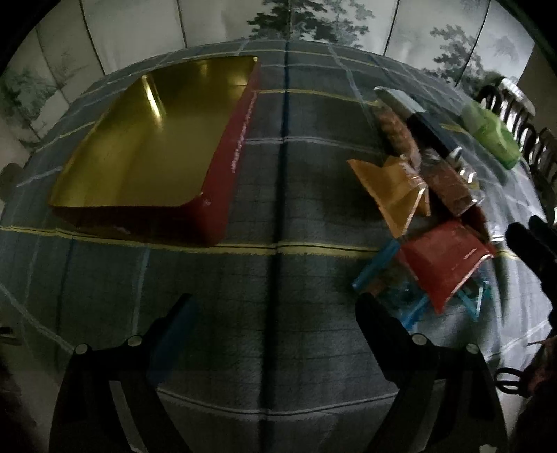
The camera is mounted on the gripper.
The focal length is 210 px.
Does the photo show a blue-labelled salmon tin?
Nope
Depth check: which is nearer the camera, point (x=173, y=178) or point (x=251, y=69)? Answer in a sentence.
The closer one is point (x=173, y=178).
what is distance between point (x=352, y=374) and the red toffee tin located at (x=156, y=139)
Answer in a sentence. It may not be in the frame, in which case answer None.
That's roughly 0.29 metres.
